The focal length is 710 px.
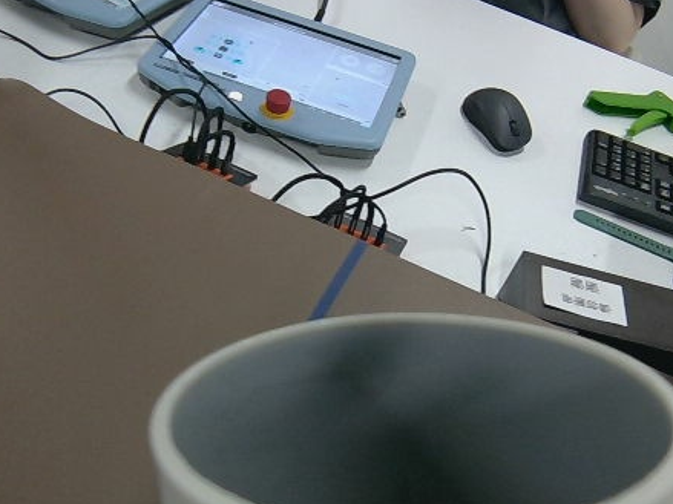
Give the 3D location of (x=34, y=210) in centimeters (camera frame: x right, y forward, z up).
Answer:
(-23.3, 55.3, 3.2)

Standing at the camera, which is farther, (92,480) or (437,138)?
(437,138)

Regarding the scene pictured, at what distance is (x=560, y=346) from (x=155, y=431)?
0.253ft

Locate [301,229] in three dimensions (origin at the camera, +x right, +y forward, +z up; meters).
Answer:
(-0.029, 0.592, 0.019)

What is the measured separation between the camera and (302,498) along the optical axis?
0.502 feet

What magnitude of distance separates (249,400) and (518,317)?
18.32 inches

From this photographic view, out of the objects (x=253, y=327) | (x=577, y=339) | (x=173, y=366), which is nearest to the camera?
(x=577, y=339)

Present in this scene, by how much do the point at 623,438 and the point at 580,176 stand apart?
0.805 m

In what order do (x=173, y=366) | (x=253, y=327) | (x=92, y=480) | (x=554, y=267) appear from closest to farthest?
(x=92, y=480) → (x=173, y=366) → (x=253, y=327) → (x=554, y=267)

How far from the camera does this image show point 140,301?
0.516m

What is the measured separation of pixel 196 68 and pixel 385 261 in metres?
0.391

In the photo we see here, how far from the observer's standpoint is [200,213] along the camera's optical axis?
1.908 feet

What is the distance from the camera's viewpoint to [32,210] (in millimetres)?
552

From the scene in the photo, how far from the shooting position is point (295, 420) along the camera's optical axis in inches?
5.88

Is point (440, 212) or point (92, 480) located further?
point (440, 212)

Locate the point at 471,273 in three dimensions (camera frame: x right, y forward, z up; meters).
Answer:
(0.141, 0.739, -0.023)

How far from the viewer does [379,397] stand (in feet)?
0.507

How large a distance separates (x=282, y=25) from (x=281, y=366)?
84.7 cm

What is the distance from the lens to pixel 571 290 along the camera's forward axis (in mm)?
654

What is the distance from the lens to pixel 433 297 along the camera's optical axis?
0.569 metres

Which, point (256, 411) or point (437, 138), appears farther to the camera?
point (437, 138)

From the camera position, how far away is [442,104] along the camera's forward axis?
929 mm

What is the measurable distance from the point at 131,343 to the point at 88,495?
0.108 metres
